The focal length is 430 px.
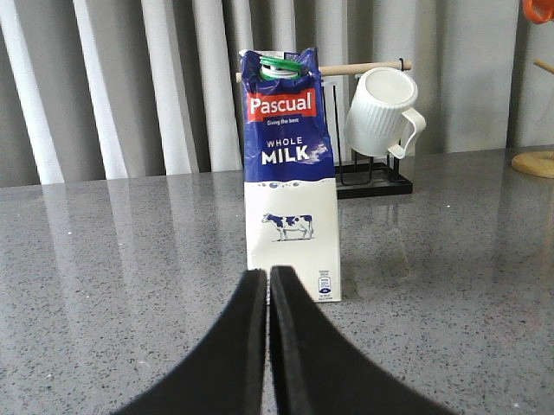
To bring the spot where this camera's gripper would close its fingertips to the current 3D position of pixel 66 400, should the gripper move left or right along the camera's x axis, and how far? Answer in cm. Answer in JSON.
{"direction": "left", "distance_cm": 13.2}

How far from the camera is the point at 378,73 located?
557 mm

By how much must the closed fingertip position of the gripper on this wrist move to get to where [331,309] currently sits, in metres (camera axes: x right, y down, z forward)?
(0.044, 0.063, 0.229)

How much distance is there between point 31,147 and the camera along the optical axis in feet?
2.607

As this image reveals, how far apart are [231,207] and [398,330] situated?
325 mm

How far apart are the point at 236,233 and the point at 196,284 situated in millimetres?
118

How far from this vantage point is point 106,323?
1.140 ft

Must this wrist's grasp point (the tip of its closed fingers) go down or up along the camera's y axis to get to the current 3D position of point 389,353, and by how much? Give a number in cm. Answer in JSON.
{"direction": "down", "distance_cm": 7.8}

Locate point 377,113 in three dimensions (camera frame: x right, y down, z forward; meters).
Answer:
(0.127, -0.096, 0.537)

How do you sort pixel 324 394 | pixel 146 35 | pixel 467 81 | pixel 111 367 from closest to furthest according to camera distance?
pixel 324 394 < pixel 111 367 < pixel 146 35 < pixel 467 81

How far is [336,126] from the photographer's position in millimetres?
657

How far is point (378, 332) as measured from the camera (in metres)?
0.314

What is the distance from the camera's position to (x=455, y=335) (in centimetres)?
30.7

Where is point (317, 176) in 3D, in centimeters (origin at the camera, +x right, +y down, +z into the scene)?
(3.0, -1.0, 31.3)

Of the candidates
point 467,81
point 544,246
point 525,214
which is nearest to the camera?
point 544,246

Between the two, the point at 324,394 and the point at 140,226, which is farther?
the point at 140,226

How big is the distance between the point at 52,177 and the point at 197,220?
1.244 feet

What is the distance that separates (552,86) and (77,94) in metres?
0.858

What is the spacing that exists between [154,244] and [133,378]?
0.710ft

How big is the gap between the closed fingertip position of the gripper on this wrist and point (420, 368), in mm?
204

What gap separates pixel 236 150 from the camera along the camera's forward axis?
0.778 metres

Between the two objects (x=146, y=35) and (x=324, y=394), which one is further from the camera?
(x=146, y=35)

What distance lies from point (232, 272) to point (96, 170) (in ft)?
1.673

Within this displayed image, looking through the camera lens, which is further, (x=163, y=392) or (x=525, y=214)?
(x=525, y=214)

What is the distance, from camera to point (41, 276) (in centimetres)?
43.3

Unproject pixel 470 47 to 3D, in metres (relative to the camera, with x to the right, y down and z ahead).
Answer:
(0.340, -0.250, 0.758)

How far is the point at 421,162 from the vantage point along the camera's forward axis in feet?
2.434
